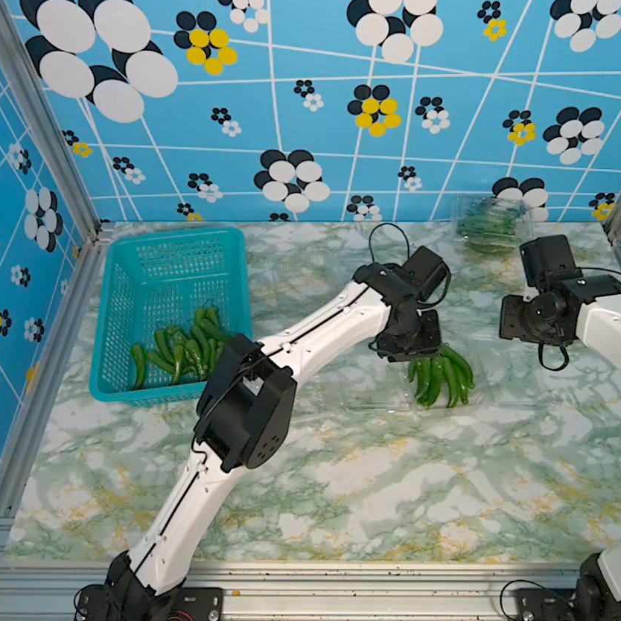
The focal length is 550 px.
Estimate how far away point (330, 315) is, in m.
0.65
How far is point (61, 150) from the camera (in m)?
1.08
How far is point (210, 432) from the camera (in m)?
0.61
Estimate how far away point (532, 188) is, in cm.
119.7
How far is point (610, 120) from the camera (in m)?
1.06
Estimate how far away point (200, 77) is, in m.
0.99
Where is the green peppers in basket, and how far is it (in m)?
(190, 350), 0.969 m
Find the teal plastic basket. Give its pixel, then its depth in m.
(167, 296), 1.112 m
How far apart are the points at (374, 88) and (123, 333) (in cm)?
64.5
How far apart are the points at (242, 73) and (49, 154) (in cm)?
41.9
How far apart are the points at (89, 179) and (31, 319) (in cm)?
31.9
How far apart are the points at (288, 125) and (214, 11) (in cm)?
24.7
